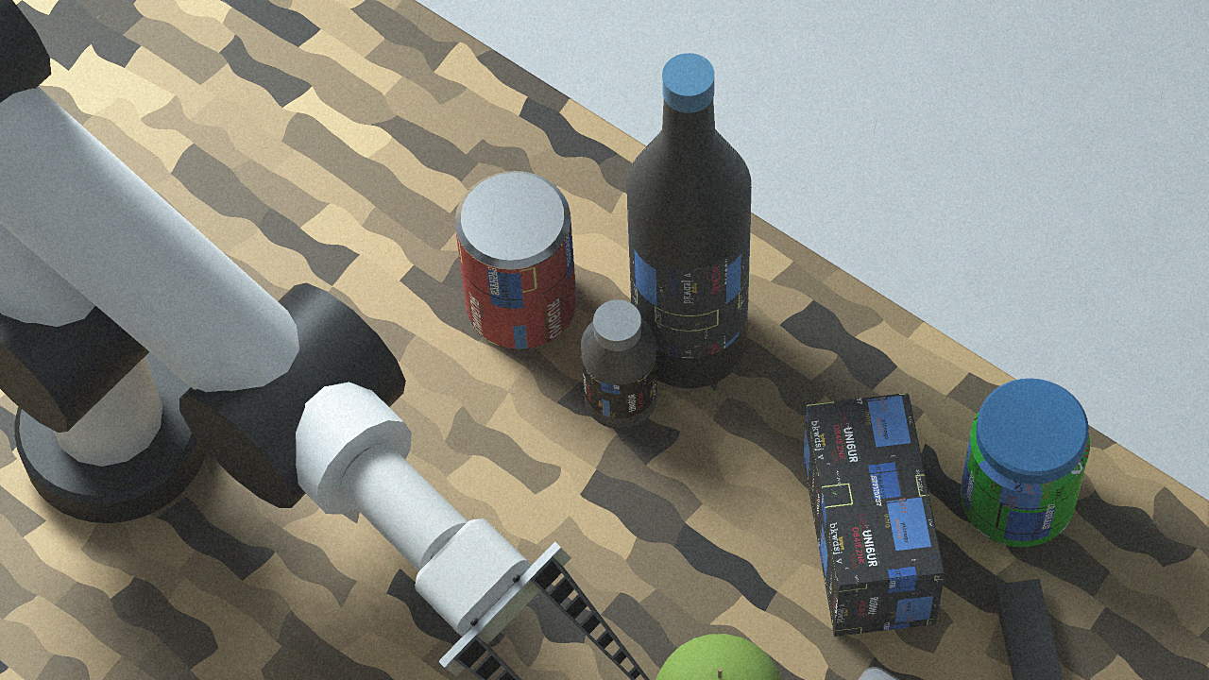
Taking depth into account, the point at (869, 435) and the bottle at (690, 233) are 0.6 ft apart.
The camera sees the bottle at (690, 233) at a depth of 5.5 ft.
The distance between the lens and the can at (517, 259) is 5.8 ft.
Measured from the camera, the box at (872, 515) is 5.6 ft away.
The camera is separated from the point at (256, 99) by 6.5 ft.
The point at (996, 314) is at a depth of 8.9 ft.
